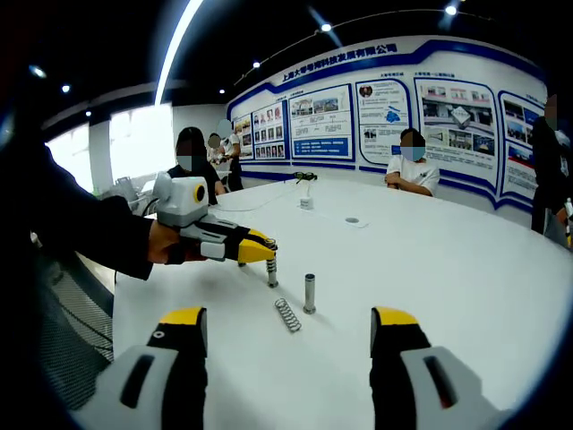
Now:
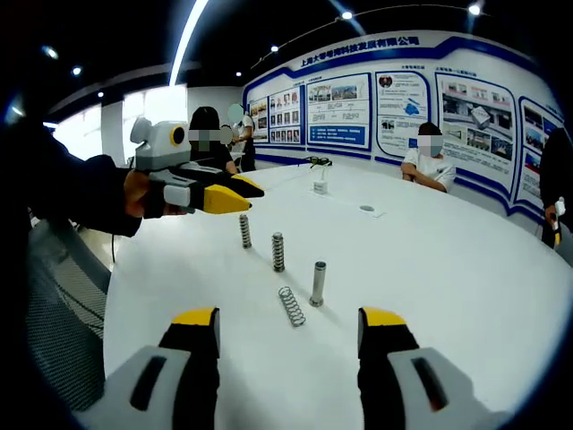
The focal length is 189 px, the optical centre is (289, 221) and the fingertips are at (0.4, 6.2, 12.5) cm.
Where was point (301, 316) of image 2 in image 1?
[297, 322]
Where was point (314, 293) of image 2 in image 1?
[307, 302]
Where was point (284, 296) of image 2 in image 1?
[280, 306]
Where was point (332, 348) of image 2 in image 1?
[328, 351]
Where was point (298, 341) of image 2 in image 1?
[295, 347]
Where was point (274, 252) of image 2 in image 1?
[268, 268]
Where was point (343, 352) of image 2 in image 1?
[339, 355]
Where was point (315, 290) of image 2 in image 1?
[307, 299]
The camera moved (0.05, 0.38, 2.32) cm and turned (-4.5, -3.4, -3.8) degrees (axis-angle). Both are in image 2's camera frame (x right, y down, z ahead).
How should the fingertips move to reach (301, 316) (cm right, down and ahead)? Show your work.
In image 1: (297, 322)
Lens distortion: too large to triangulate
Estimated depth ≈ 17.9 cm
Right of the camera ≈ 1.2 cm
Down from the camera ≈ 9.9 cm
From the fingertips = (right, down, depth) - fingertips = (1.2, 9.9, 17.9) - (0.4, 6.2, 12.5) = (0.8, 3.7, 5.4) cm
Between the fingers? no
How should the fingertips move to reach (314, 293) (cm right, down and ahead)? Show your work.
In image 1: (307, 302)
Lens distortion: small
With the camera's turn undone = (307, 302) rotated by (4.5, 3.4, 3.8) degrees = (313, 287)
Disparity in y = 287 - 293 = -6 px, too small to triangulate
Estimated depth ≈ 19.5 cm
Right of the camera ≈ 2.8 cm
Down from the camera ≈ 7.9 cm
From the fingertips = (right, down, depth) - fingertips = (2.8, 7.9, 19.5) - (0.4, 6.2, 12.5) = (2.4, 1.7, 7.0) cm
Between the fingers? no
